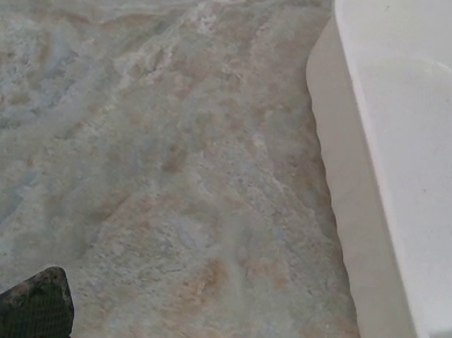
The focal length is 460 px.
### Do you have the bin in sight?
Yes

